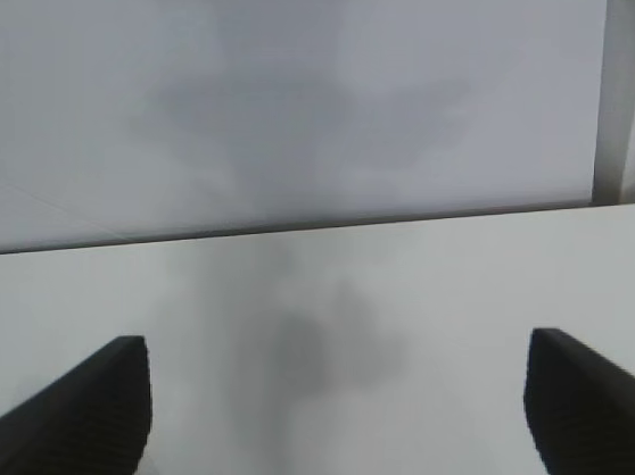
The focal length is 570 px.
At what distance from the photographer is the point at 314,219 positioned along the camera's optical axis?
0.568m

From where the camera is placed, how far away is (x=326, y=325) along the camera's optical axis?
0.475 metres

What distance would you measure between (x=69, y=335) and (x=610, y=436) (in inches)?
20.16

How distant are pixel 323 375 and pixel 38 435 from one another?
38.2 centimetres

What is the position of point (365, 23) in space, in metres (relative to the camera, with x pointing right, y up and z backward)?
(0.031, 0.139, -0.366)

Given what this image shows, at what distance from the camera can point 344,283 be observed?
494mm

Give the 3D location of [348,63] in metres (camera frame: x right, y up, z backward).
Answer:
(0.022, 0.122, -0.395)

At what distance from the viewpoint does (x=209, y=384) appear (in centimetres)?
46.8

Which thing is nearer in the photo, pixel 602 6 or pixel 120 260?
pixel 602 6

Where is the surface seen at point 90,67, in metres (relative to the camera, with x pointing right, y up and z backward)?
(-0.156, 0.117, -0.393)

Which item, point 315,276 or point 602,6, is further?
point 315,276

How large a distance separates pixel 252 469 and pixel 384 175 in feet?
0.864

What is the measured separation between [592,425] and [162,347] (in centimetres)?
44.3

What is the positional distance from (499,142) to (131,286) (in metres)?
0.354

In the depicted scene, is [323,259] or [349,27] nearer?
[349,27]

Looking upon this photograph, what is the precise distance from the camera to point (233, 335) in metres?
0.487

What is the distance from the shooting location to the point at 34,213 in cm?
55.0

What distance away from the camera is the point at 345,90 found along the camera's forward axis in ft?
1.369

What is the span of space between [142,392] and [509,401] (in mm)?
354

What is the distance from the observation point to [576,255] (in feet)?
1.553

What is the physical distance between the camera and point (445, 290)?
47.4 cm
